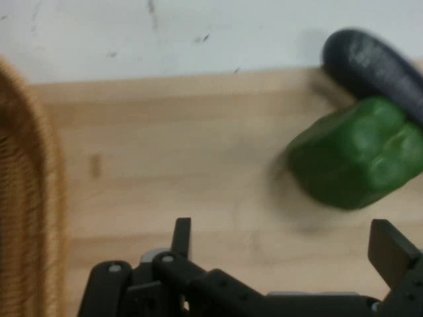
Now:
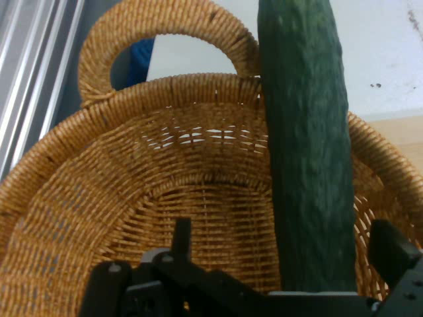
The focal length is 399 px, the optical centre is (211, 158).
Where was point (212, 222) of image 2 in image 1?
out of view
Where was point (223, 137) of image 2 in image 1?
out of view
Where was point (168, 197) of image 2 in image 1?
out of view
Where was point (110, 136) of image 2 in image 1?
out of view
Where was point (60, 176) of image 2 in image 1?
out of view
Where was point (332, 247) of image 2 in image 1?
out of view
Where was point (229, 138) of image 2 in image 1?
out of view
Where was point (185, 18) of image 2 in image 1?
out of view
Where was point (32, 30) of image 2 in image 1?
out of view
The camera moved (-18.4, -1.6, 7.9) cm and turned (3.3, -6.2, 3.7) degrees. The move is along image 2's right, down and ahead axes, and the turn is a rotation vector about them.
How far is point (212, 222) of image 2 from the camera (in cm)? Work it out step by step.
Same point in image 1: out of view, so can't triangulate
Estimated depth ≈ 27.9 cm
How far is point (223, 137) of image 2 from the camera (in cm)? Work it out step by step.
Same point in image 1: out of view, so can't triangulate
Estimated depth ≈ 27.1 cm
